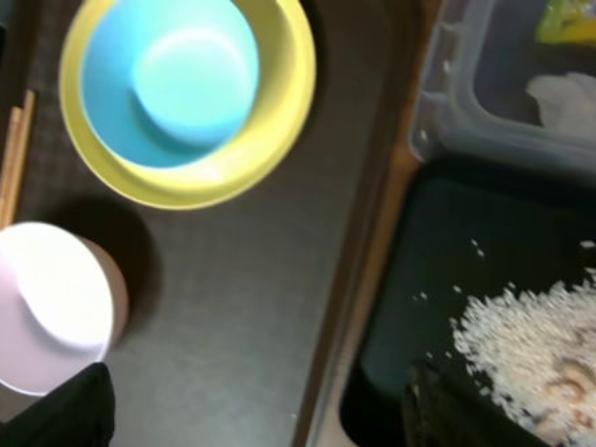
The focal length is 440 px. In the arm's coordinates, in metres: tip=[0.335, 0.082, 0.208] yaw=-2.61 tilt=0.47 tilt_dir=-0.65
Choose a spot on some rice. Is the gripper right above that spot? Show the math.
Rice: pixel (565, 344)
Going straight down, the gripper lands at: (309, 291)
Error right in the picture ≈ 0.160 m
Error up in the picture ≈ -0.028 m
Picture right, in the arm's axes = (cos(yaw), sin(yaw)) = (cos(-2.61), sin(-2.61)) = (-0.862, -0.507)
Picture up, in the arm's axes = (-sin(yaw), cos(yaw)) = (0.507, -0.862)
Move = error right × picture right + error up × picture up = 0.160 × (-0.862, -0.507) + (-0.028) × (0.507, -0.862) = (-0.152, -0.057) m
Goal = tip + move = (0.335, 0.082) + (-0.152, -0.057) = (0.183, 0.025) m
Distance to move = √((-0.152)² + (-0.057)²) = 0.162 m
Lined up (within 0.02 m)? 0.162 ≥ 0.02, so no
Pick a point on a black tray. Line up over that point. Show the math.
Black tray: pixel (240, 273)
Going straight down, the gripper lands at: (309, 291)
Error right in the picture ≈ -0.050 m
Error up in the picture ≈ 0.012 m
Picture right, in the arm's axes = (cos(yaw), sin(yaw)) = (cos(-2.61), sin(-2.61)) = (-0.862, -0.507)
Picture up, in the arm's axes = (-sin(yaw), cos(yaw)) = (0.507, -0.862)
Move = error right × picture right + error up × picture up = -0.050 × (-0.862, -0.507) + 0.012 × (0.507, -0.862) = (0.049, 0.015) m
Goal = tip + move = (0.335, 0.082) + (0.049, 0.015) = (0.384, 0.097) m
Distance to move = √(0.049² + 0.015²) = 0.051 m
Lined up before the move (within 0.02 m)? 0.051 ≥ 0.02, so no
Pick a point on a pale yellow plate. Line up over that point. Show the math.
Pale yellow plate: pixel (189, 187)
Going straight down, the gripper lands at: (309, 291)
Error right in the picture ≈ -0.086 m
Error up in the picture ≈ 0.074 m
Picture right, in the arm's axes = (cos(yaw), sin(yaw)) = (cos(-2.61), sin(-2.61)) = (-0.862, -0.507)
Picture up, in the arm's axes = (-sin(yaw), cos(yaw)) = (0.507, -0.862)
Move = error right × picture right + error up × picture up = -0.086 × (-0.862, -0.507) + 0.074 × (0.507, -0.862) = (0.112, -0.020) m
Goal = tip + move = (0.335, 0.082) + (0.112, -0.020) = (0.447, 0.062) m
Distance to move = √(0.112² + (-0.020)²) = 0.114 m
Lined up before the move (within 0.02 m)? 0.114 ≥ 0.02, so no
